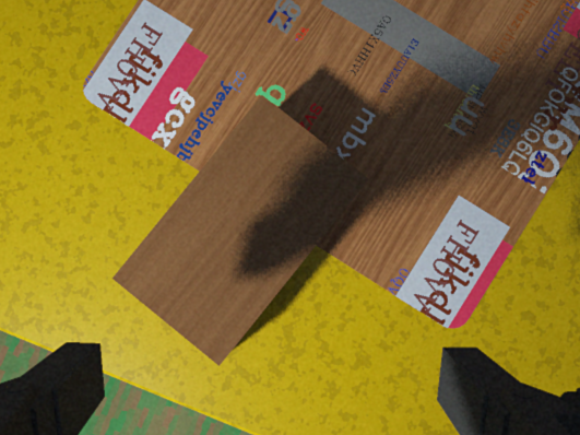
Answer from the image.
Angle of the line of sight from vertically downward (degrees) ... 8
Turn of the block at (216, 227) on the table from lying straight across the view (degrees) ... 51
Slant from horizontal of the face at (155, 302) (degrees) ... 0
